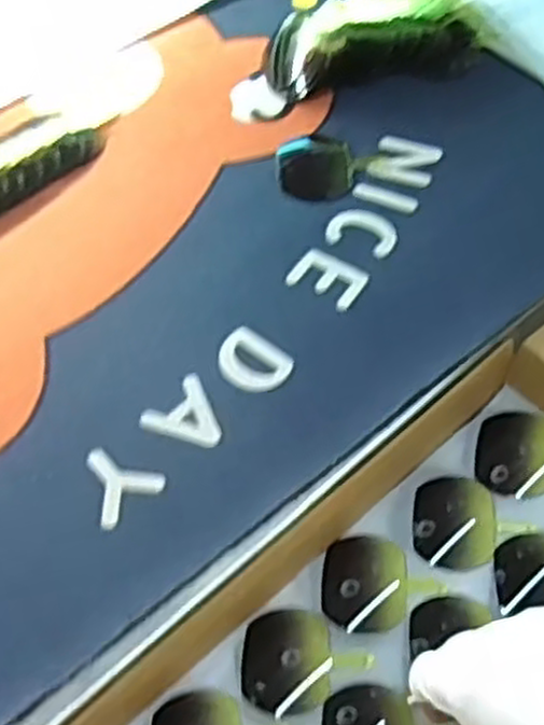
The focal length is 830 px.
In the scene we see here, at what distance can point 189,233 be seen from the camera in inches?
21.08

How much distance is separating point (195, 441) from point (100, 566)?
3.28 inches

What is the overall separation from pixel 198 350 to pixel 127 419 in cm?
5.8

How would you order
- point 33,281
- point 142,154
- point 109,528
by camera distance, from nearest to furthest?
point 109,528 < point 33,281 < point 142,154

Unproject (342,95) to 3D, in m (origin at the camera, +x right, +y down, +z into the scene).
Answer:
(0.049, -0.186, 0.591)

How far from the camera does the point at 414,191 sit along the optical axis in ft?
1.79

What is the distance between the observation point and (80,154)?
0.57m

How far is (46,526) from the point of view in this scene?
43.9 cm

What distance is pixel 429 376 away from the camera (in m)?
0.47

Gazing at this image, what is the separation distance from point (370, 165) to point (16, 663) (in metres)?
0.37

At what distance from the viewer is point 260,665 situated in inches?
19.64

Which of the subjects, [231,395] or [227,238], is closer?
[231,395]

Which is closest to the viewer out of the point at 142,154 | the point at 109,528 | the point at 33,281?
the point at 109,528

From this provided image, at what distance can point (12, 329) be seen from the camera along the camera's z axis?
50.1 cm

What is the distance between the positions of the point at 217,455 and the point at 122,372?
3.08 inches

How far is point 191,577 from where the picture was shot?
42.4cm

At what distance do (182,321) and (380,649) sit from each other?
221 mm

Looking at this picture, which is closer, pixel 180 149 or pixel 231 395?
pixel 231 395

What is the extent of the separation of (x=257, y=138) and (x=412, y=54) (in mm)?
129

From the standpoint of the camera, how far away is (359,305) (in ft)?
1.65

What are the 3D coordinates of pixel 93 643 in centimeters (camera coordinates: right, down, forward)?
(-8.8, 13.8, 40.6)

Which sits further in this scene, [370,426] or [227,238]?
[227,238]

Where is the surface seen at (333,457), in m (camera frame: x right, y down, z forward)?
(0.034, 0.052, 0.452)
